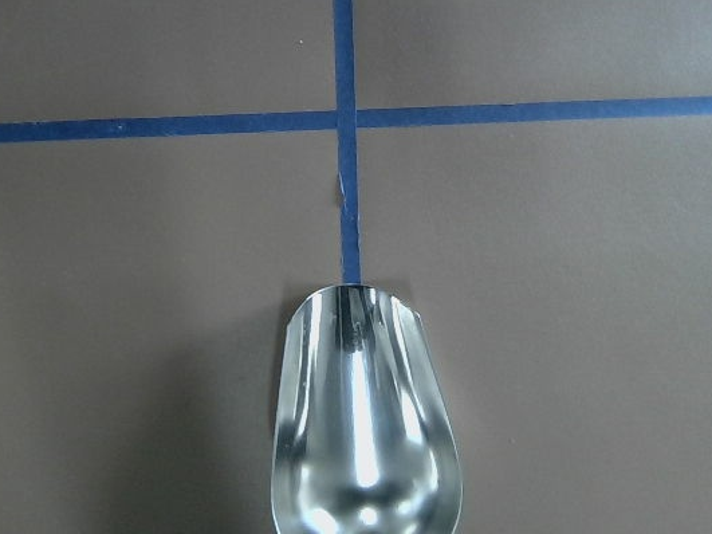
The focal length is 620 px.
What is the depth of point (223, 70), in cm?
32.5
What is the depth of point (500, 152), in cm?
34.0
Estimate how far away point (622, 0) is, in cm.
33.8
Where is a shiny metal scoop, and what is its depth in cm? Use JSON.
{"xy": [365, 447], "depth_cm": 32.2}
